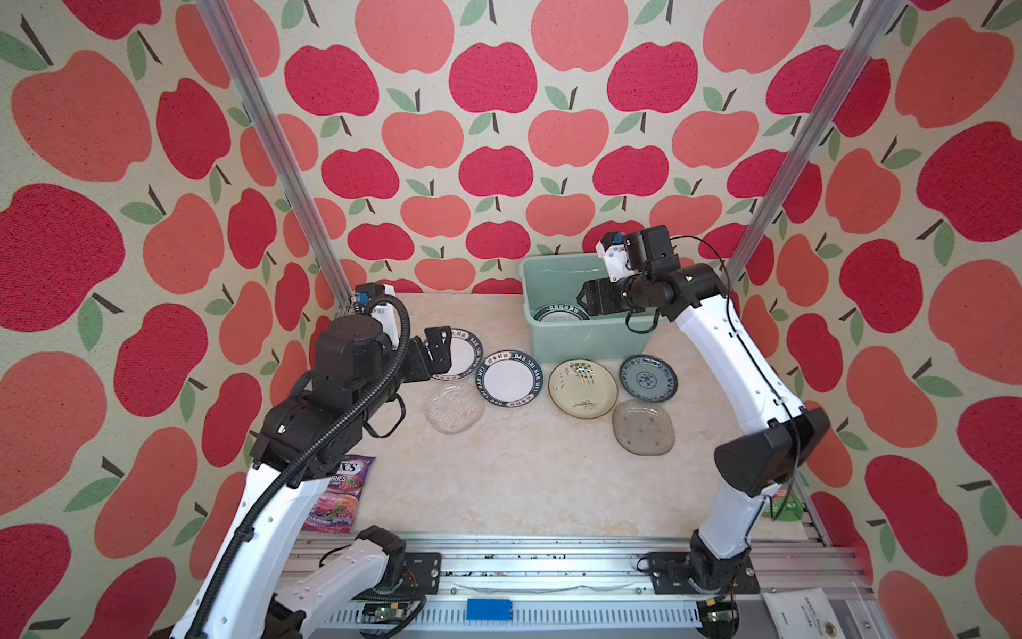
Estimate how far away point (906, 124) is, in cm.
66.4
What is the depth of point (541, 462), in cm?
90.2
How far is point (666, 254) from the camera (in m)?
0.60
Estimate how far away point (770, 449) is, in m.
0.45
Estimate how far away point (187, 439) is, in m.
0.67
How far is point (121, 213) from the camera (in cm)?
54.3
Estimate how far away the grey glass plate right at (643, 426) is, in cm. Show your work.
True size ≈ 14.1 cm
Opposite edges: (643, 399), (643, 453)
Size in the image = 453 - 399 = 54 px
Focal length ≈ 390 px
Depth = focal length * true size / size in the image = 390 * 14.1 / 54 = 101.8 cm
